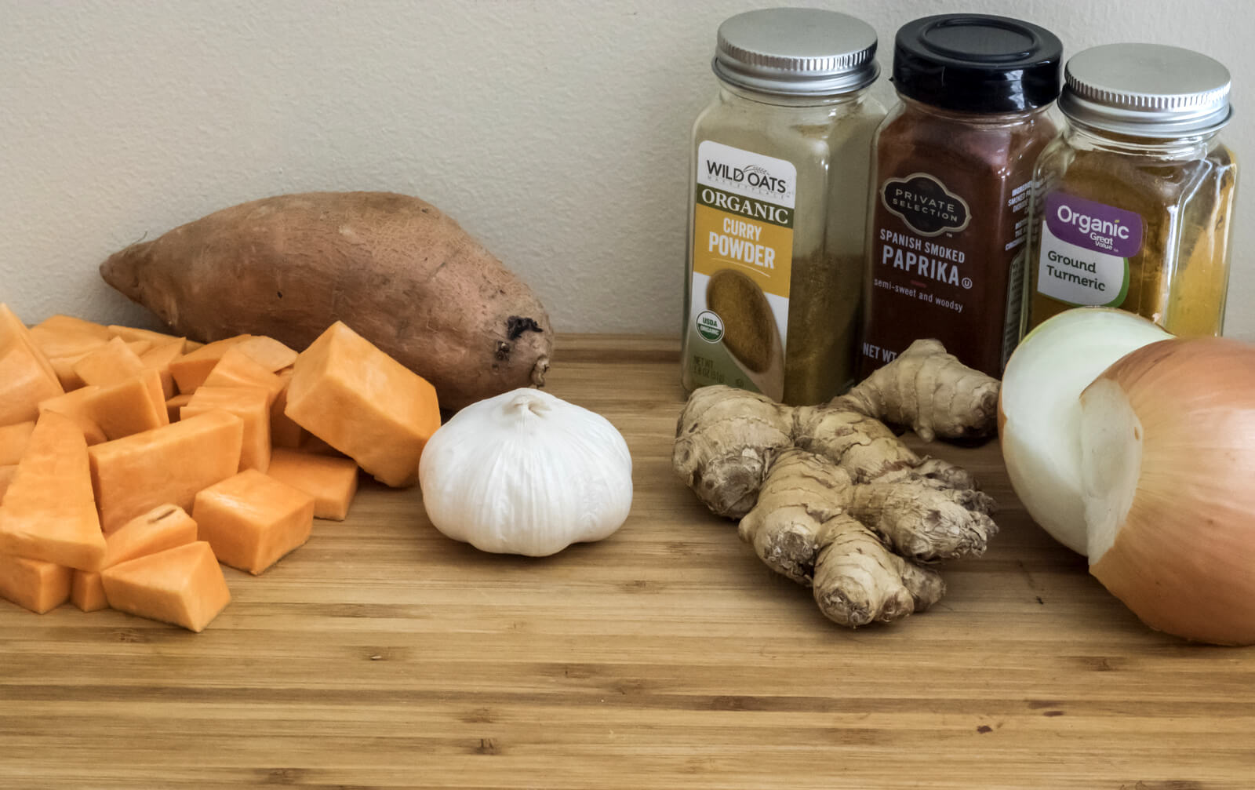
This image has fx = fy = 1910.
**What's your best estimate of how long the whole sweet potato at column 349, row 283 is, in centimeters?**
Maybe 12.5 centimeters.

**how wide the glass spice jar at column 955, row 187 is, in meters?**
Roughly 0.042 meters.

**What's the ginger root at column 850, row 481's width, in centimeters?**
Looks like 8.2 centimeters.

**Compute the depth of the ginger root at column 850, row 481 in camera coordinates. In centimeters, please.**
Estimated at 49.3 centimeters.

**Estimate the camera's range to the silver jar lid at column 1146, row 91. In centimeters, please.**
It's roughly 48.0 centimeters from the lens.

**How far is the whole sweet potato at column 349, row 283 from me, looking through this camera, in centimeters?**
Around 54.2 centimeters.

